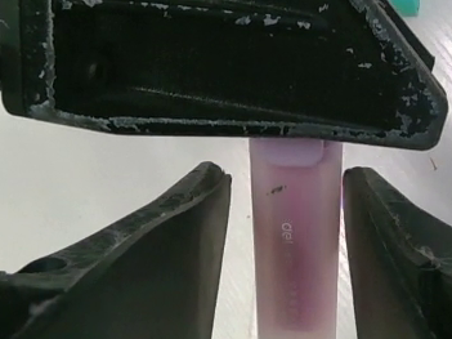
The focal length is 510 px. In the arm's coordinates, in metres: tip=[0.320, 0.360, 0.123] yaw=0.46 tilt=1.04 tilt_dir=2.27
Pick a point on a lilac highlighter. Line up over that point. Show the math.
Lilac highlighter: pixel (294, 173)
Spot straight below the gripper: (284, 175)
Gap right in the picture ≈ 0.009 m
Gap up in the picture ≈ 0.001 m
Picture right, in the arm's axes = (cos(yaw), sin(yaw)) = (cos(0.46), sin(0.46)) = (0.896, 0.444)
Picture up, in the arm's axes = (-sin(yaw), cos(yaw)) = (-0.444, 0.896)
Move = gap right × picture right + gap up × picture up = 0.009 × (0.896, 0.444) + 0.001 × (-0.444, 0.896) = (0.008, 0.005) m
Goal = tip + move = (0.320, 0.360) + (0.008, 0.005) = (0.328, 0.365) m
Distance to move = √(0.008² + 0.005²) = 0.009 m
Lined up to begin with (within 0.02 m)? 0.009 < 0.02, so yes
